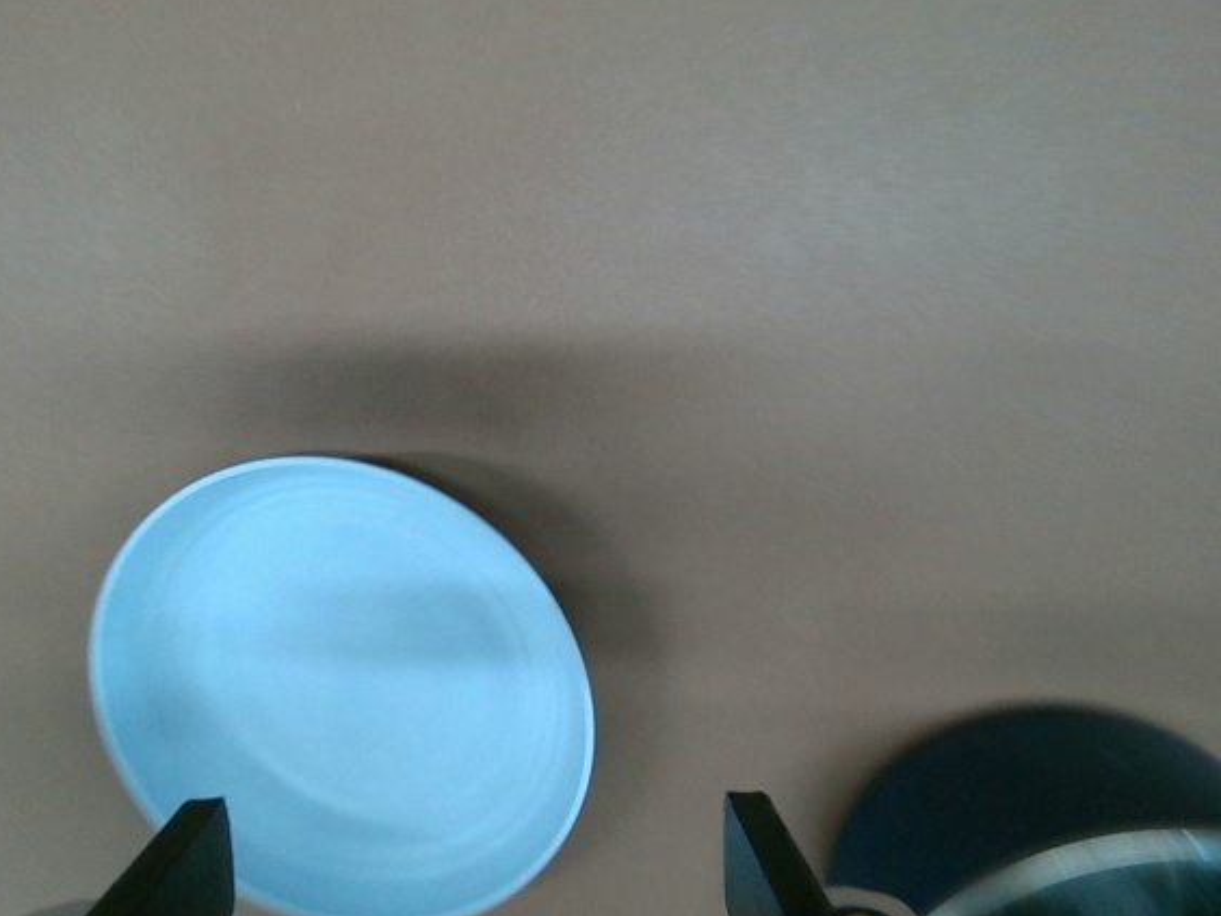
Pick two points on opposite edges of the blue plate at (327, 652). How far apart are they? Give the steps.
True size ≈ 19.6 cm
Opposite edges: (141, 524), (548, 860)
Apparent size = sqrt((548 - 141)^2 + (860 - 524)^2) = 528 px
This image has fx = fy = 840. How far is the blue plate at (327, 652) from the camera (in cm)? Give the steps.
Depth = focal length * true size / apparent size = 840 * 19.6 / 528 = 31.2 cm
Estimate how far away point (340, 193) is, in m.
0.296
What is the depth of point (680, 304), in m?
0.288
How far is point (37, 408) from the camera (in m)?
0.334
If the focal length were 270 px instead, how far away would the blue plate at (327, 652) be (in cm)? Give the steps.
Depth = focal length * true size / apparent size = 270 * 19.6 / 528 = 10.0 cm
